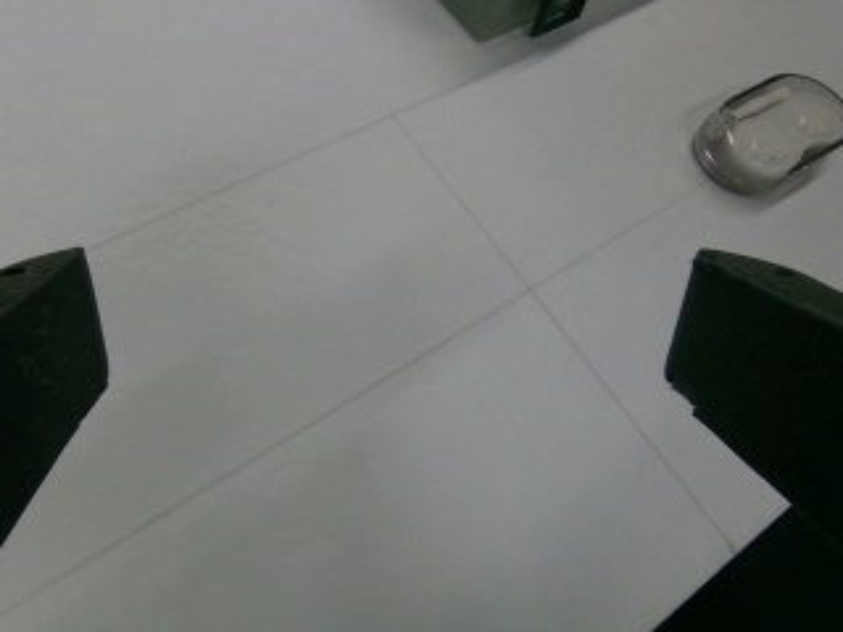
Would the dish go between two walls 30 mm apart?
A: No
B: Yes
A
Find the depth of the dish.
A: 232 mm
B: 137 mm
A
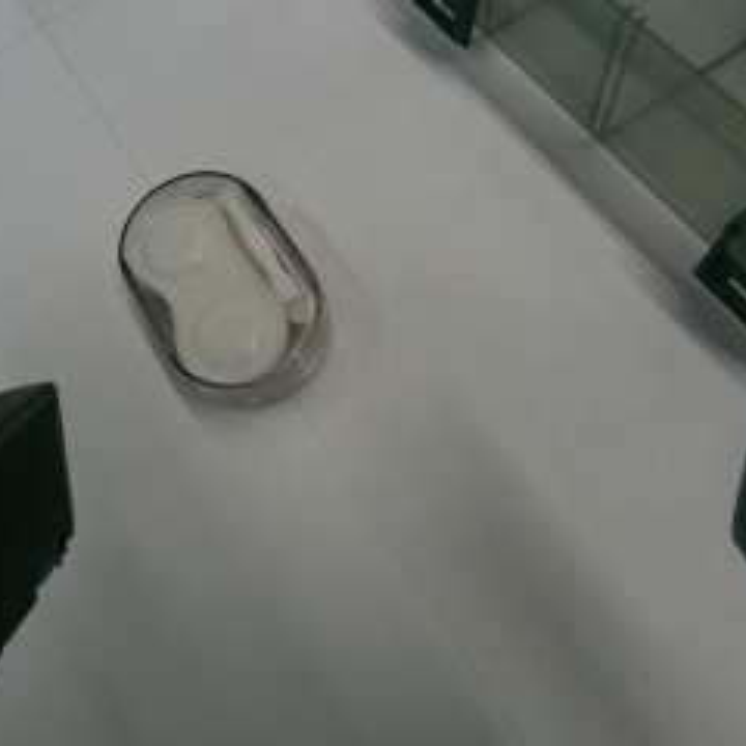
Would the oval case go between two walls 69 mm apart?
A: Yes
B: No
A
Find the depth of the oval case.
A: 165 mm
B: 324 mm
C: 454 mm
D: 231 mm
A
